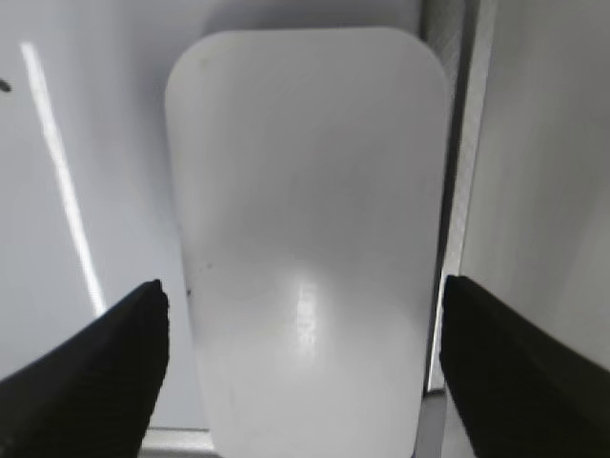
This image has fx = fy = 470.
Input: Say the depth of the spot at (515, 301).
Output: 162 millimeters
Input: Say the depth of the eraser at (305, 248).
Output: 110 millimeters
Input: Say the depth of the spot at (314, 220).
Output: 107 millimeters
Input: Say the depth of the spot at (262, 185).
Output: 105 millimeters
